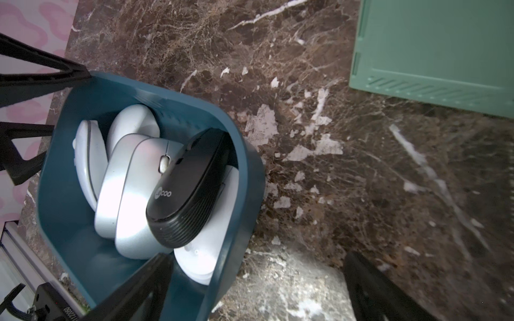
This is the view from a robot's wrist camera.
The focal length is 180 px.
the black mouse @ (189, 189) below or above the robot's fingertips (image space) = above
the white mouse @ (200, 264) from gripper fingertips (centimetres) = 6.0
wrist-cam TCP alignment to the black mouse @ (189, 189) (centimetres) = left 4.5 and up 1.8
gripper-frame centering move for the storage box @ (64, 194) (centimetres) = left 21.9 and down 3.5
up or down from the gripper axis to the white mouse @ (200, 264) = down
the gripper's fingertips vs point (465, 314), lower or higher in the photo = higher
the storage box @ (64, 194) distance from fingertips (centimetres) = 24.4
